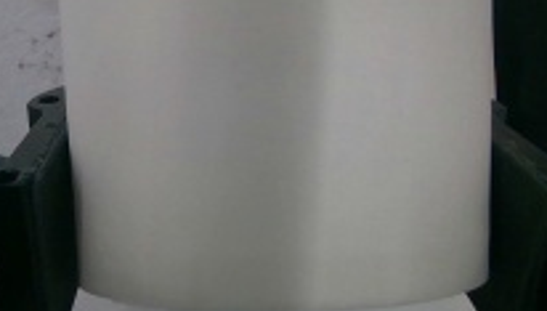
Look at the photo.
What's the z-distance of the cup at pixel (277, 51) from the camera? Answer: 2.6 in
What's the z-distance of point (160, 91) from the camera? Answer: 2.7 in
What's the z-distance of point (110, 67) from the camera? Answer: 2.8 in
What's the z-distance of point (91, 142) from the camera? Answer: 2.9 in
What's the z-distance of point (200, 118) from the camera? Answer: 2.7 in
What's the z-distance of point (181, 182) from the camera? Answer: 2.7 in
